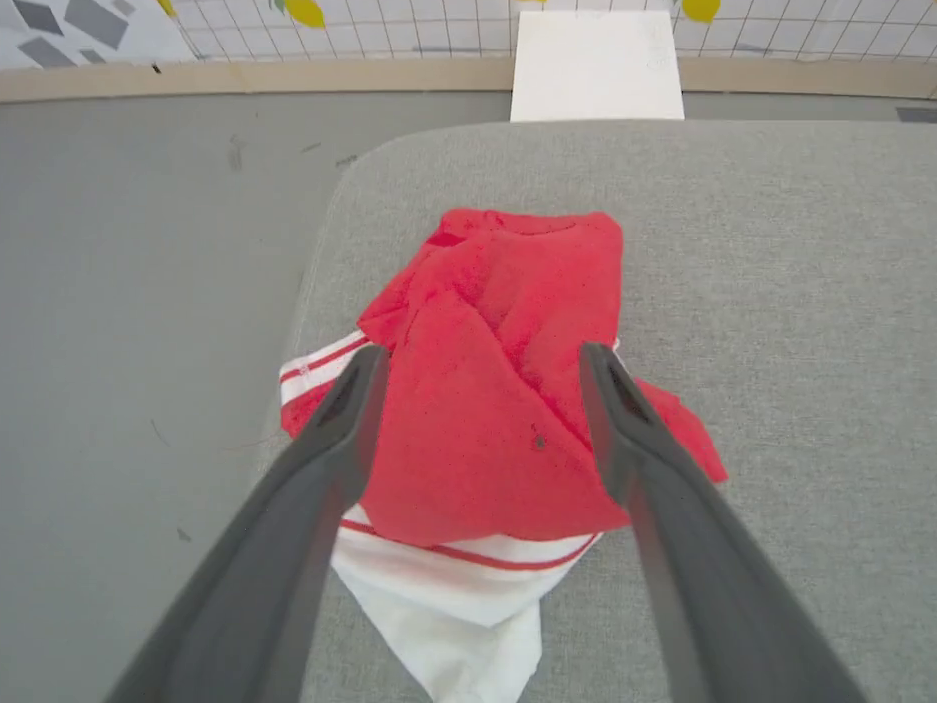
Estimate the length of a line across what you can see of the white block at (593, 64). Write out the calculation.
Actual span ≈ 21.3 cm
Edge pixels: (515, 66), (677, 63)
Span in the image = √((677 - 515)² + (66 - 63)²) = 162 px
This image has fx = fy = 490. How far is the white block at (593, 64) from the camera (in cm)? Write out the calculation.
Depth = focal length · actual span / span in the image = 490 · 21.3 / 162 = 64.4 cm
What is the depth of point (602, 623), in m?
0.197
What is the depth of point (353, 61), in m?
0.822
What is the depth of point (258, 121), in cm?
89.5
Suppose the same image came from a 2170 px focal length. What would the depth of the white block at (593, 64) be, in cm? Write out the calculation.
Depth = focal length · actual span / span in the image = 2170 · 21.3 / 162 = 285.3 cm
